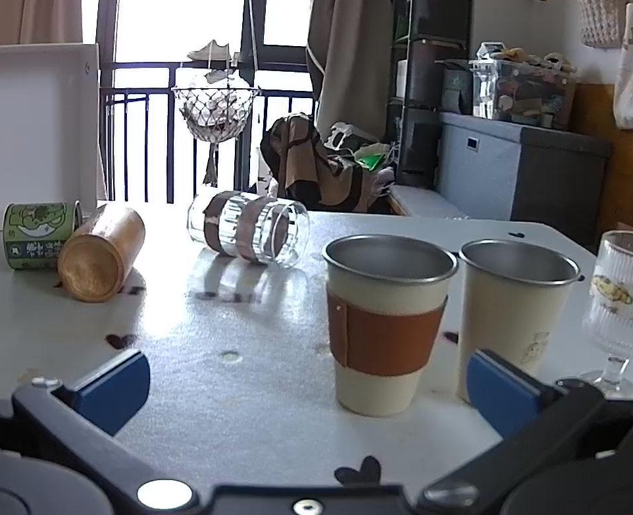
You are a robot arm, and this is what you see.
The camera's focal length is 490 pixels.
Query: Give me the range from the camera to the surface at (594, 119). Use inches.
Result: 57.0
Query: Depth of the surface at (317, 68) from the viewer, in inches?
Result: 98.1
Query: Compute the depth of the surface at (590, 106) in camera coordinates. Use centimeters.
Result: 147.1
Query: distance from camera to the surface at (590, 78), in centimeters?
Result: 148.7
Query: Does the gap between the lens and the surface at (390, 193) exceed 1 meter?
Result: Yes.
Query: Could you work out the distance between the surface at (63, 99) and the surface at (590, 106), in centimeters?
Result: 160.9
